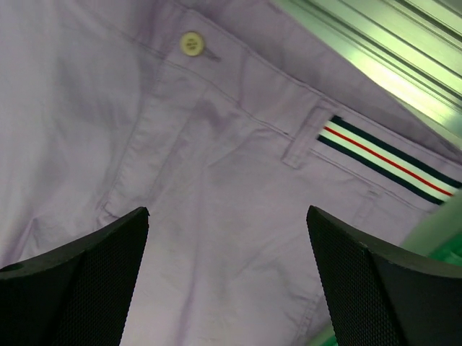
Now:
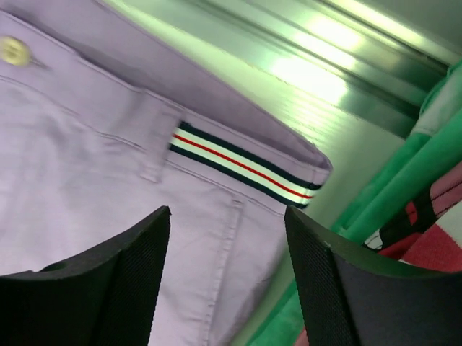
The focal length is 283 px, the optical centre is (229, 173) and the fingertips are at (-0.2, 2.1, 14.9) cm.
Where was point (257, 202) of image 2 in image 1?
[394, 195]
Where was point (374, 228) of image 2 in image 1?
out of view
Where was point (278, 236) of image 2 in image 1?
[409, 228]
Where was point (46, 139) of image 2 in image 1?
[203, 121]
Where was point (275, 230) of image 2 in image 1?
[407, 222]
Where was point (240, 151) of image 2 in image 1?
[387, 147]
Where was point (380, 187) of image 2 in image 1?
out of view
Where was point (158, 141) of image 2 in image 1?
[308, 132]
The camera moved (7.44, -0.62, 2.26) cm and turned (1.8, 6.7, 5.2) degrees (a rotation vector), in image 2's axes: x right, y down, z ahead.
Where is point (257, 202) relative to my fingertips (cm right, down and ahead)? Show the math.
In image 1: (394, 195)
Lens distortion: small
Corrected for the turn = (394, 195) rotated by (-1.8, -6.7, -5.2) degrees = (354, 190)
Disparity in x = 354 − 257 = 97 px
Pixels from centre = 354 − 229 = 125 px
Depth = (focal length × move right − pixels from centre × move ahead) ÷ disparity = (283 × 7.44 − 125 × 2.26) ÷ 97 = (2105.52 − 282.5) ÷ 97 = 1823.02 ÷ 97 = 18.8 cm
Right of the camera = (x − centre x) × depth ÷ focal length = (257 − 229) × 18.8 ÷ 283 = 1.9 cm
Down from the camera = (y − centre y) × depth ÷ focal length = (202 − 173) × 18.8 ÷ 283 = 1.9 cm
From the fingertips = (right, down, depth) − fingertips = (1.9, 1.9, 18.8) − (-0.2, 2.1, 14.9) = (2.1, -0.2, 3.9) cm
Would closing now pinch that exact spot? no
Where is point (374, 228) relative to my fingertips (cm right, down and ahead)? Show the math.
In image 1: out of view, so can't triangulate
Depth ≈ 16.2 cm
Right of the camera = (x − centre x) × depth ÷ focal length = (374 − 229) × 16.2 ÷ 283 = 8.3 cm
Down from the camera = (y − centre y) × depth ÷ focal length = (228 − 173) × 16.2 ÷ 283 = 3.1 cm
From the fingertips = (right, down, depth) − fingertips = (8.3, 3.1, 16.2) − (-0.2, 2.1, 14.9) = (8.5, 1.0, 1.3) cm
Would closing now pinch that exact spot? no
